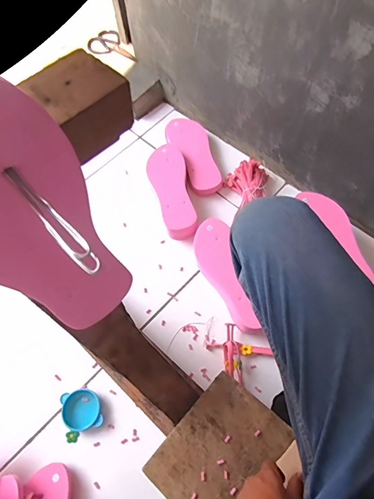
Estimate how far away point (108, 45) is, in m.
1.075
